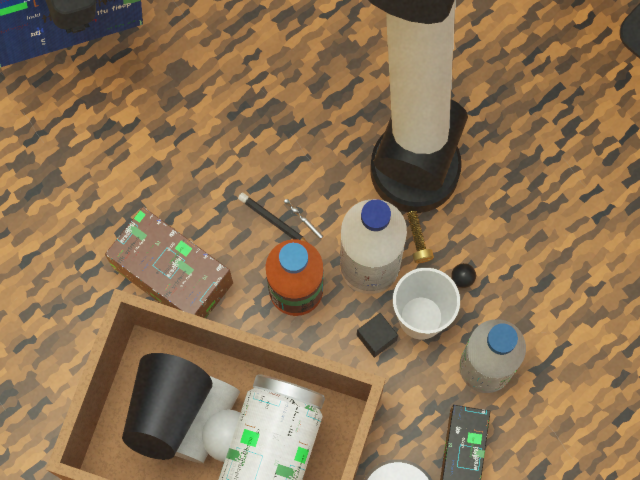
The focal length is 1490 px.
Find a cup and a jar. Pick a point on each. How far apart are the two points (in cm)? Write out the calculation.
Cup: pixel (164, 404), depth ≈ 149.3 cm
Jar: pixel (274, 432), depth ≈ 147.9 cm
Gap in the image plane ≈ 11.4 cm
Depth gap = 149.3 − 147.9 = 1.4 cm
Distance = √(gap in the image plane² + depth gap²) = √(11.4² + 1.4²) = 11.5 cm
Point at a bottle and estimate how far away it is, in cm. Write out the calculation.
Pixel: (492, 355)
Edges: (467, 343), (517, 368)
Size in the image = √((517 − 467)² + (368 − 343)²) = 56 px
Actual size ≈ 5.8 cm
Distance = focal length × actual size ÷ size in the image = 1490 × 5.8 ÷ 56 = 154.3 cm
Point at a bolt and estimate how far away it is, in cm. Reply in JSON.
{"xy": [419, 240], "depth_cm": 168.7}
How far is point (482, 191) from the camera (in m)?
1.72
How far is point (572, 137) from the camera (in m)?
1.74
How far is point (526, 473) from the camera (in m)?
1.63
